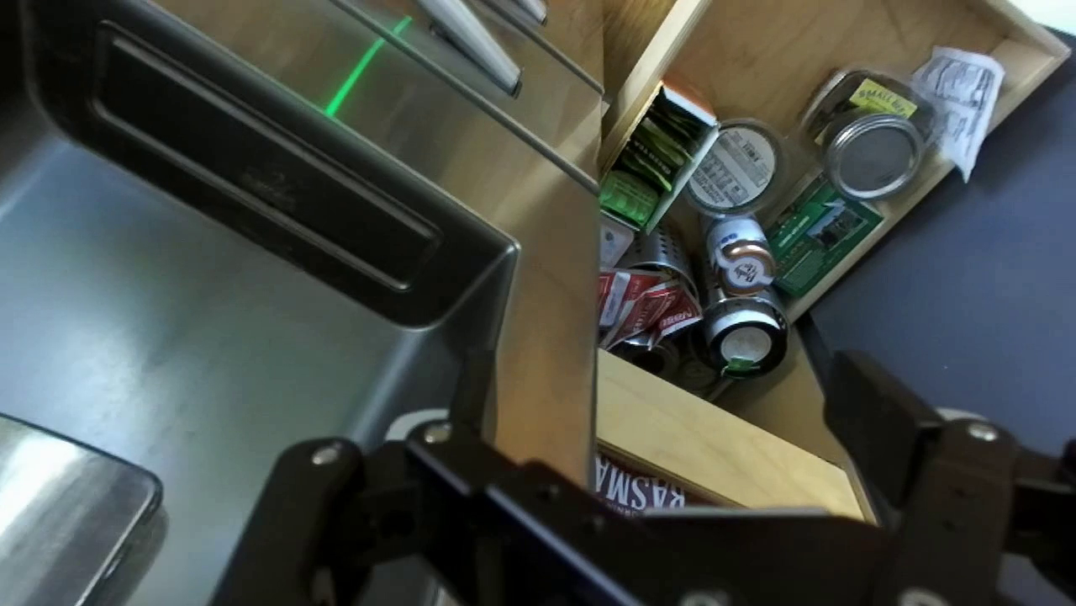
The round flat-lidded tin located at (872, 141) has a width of 91 mm.
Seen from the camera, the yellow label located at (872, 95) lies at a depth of 635 mm.
